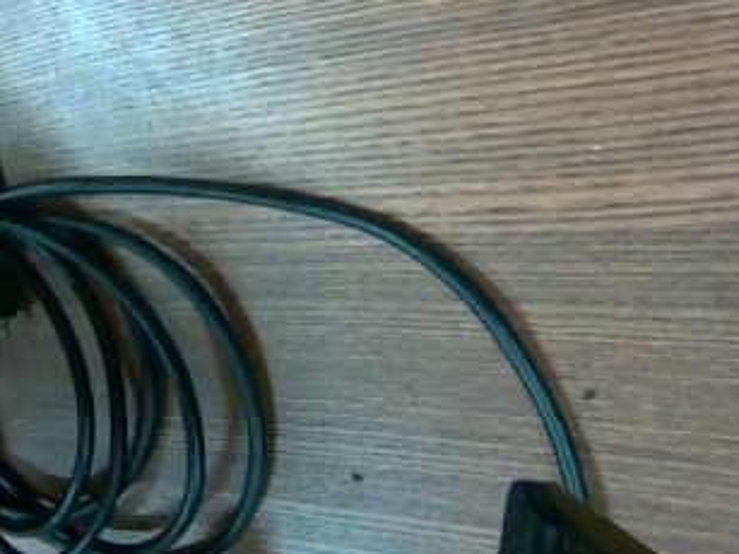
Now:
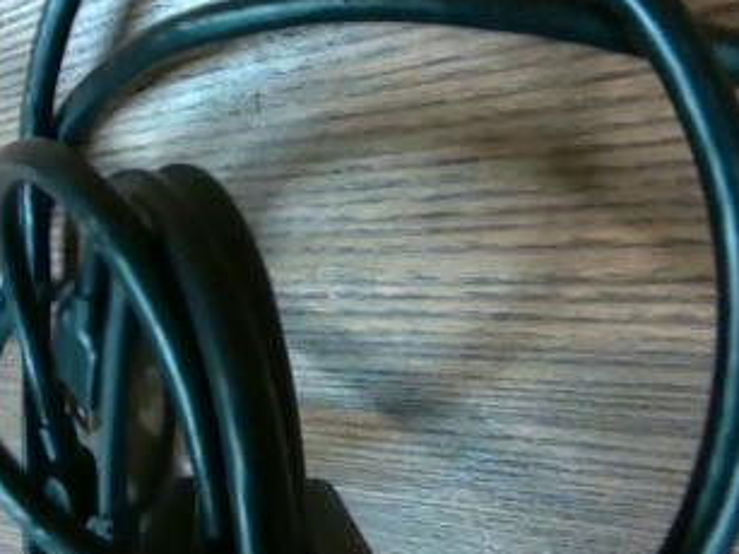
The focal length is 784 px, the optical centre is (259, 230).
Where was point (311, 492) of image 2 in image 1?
on the gripper
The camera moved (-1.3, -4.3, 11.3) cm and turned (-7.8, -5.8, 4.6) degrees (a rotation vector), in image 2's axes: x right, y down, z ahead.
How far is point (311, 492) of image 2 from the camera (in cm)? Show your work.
Match in image 1: it moves with the camera, so can't triangulate
Estimated depth: about 8.7 cm
